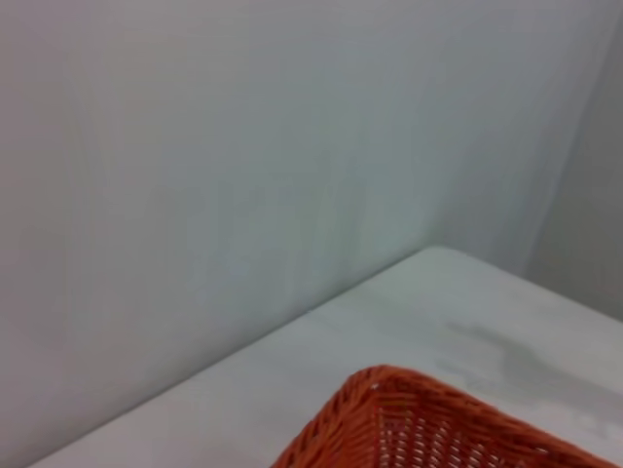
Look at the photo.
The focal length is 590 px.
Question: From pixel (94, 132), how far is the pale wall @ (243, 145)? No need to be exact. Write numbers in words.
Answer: One hundred sixteen millimetres

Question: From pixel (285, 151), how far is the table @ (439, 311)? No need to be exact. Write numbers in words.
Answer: Two hundred sixty-two millimetres

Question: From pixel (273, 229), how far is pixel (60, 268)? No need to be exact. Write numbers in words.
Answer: One hundred eighty-two millimetres

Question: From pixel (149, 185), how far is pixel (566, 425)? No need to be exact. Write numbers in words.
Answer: Three hundred eighty-two millimetres

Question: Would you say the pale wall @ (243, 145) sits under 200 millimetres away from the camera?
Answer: No

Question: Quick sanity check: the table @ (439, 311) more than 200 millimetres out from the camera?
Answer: Yes

